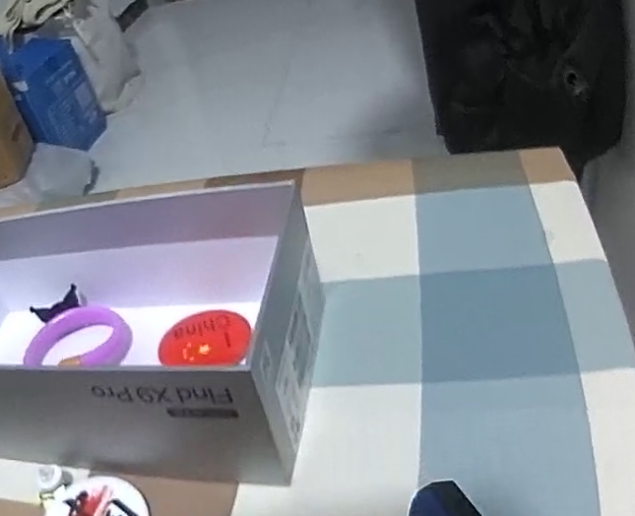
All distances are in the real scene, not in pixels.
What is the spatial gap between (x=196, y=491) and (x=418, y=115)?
1145 mm

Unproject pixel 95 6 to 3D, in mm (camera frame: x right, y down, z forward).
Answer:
(-552, -684, 1442)

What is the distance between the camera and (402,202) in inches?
12.41

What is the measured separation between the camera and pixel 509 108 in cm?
45.9

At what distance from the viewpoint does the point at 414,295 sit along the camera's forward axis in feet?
0.859

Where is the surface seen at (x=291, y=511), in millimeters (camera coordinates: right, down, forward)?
(-6, 84, 191)

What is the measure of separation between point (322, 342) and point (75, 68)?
1.335m

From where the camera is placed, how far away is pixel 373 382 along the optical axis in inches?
9.00

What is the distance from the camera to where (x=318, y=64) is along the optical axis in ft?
5.075

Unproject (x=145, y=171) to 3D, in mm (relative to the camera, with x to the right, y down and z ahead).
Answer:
(-367, -190, 1273)

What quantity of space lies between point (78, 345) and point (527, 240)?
0.715ft

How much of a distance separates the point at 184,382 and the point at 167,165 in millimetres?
1170

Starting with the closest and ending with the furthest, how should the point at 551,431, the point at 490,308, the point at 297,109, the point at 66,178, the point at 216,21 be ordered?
the point at 551,431 → the point at 490,308 → the point at 66,178 → the point at 297,109 → the point at 216,21

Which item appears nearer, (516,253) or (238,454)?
(238,454)

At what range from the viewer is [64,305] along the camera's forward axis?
275mm

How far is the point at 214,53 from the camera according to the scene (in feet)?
5.820

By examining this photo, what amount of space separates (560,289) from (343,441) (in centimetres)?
11.5

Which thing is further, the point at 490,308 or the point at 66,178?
the point at 66,178

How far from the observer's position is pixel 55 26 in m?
1.328

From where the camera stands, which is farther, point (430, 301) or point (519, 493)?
point (430, 301)

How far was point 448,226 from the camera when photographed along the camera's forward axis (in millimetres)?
293

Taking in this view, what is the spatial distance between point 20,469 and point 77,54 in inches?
54.31

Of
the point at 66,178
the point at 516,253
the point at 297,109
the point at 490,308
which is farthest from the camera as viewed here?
the point at 297,109
